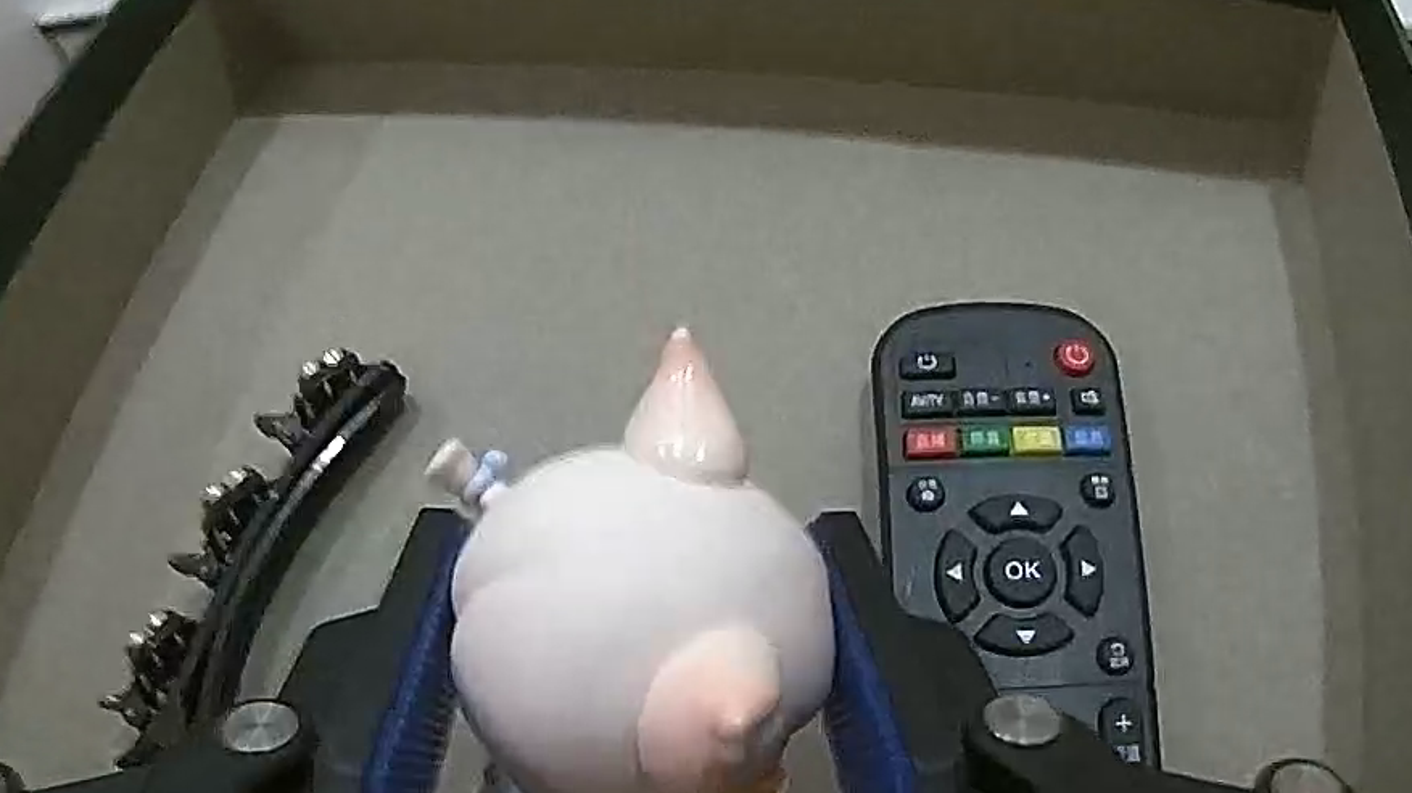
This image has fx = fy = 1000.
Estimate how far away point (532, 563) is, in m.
0.090
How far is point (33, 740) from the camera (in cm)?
16.3
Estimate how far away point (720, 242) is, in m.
0.207
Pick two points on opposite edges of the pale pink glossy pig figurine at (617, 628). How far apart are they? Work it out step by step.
True span ≈ 3.6 cm
Endpoints: (457, 623), (831, 635)
Span in the image = √((831 − 457)² + (635 − 623)²) = 374 px
